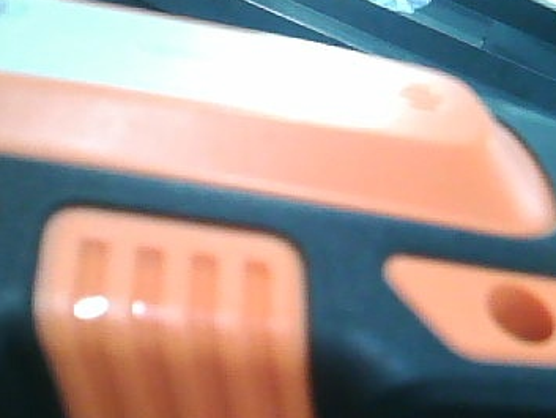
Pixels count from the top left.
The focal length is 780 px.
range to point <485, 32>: 1520 mm
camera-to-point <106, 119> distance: 67 mm
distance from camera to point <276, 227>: 61 mm
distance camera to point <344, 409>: 73 mm
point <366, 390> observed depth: 71 mm
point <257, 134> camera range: 68 mm
